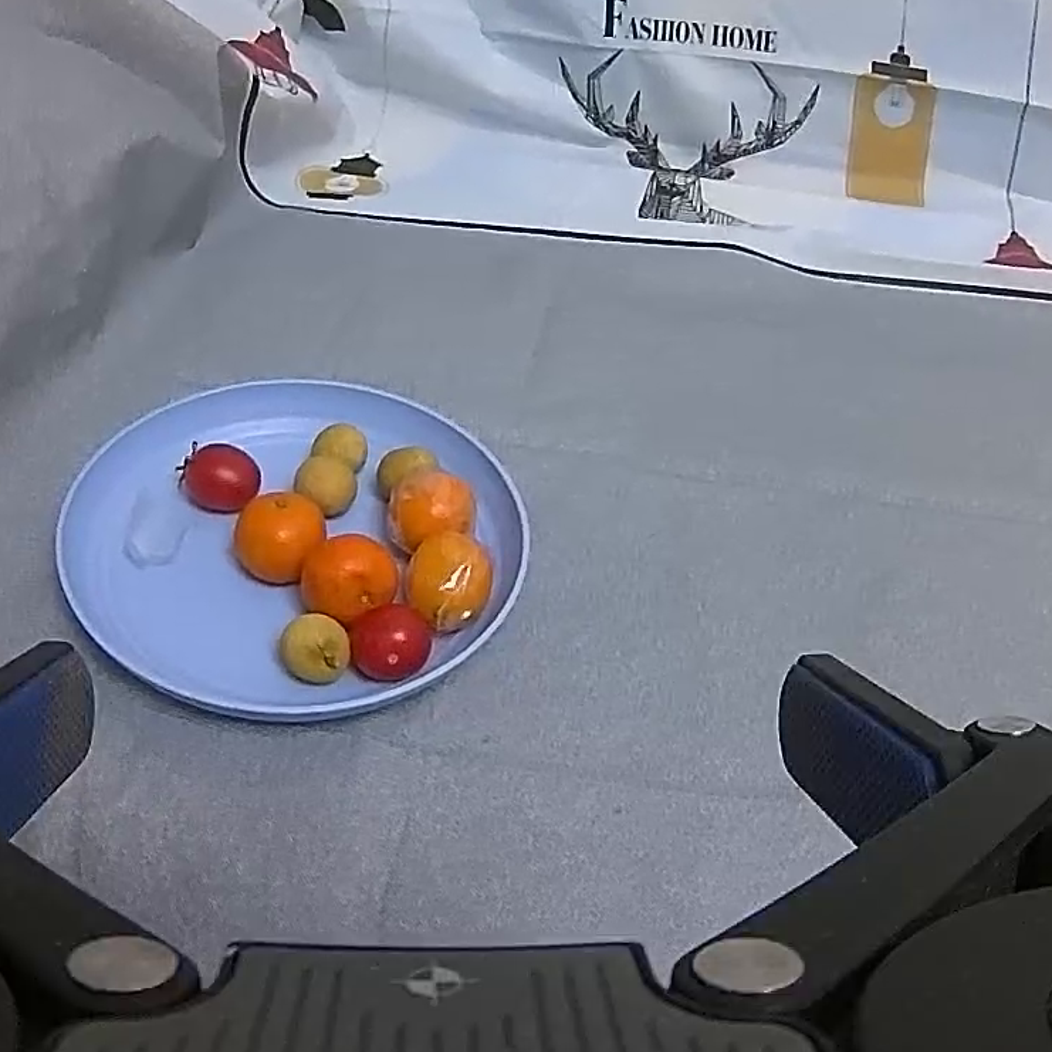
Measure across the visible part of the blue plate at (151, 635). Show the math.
Real size ≈ 19.6 cm
Opposite edges: (54, 552), (533, 552)
Size in pixels = 533 - 54 = 479 px
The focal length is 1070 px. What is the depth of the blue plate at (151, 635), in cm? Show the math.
Distance = focal length · real size / size in pixels = 1070 · 19.6 / 479 = 43.8 cm
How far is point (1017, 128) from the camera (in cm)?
66.4
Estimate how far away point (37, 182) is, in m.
0.497
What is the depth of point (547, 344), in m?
0.588
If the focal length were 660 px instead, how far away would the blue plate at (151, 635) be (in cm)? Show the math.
Distance = focal length · real size / size in pixels = 660 · 19.6 / 479 = 27.0 cm
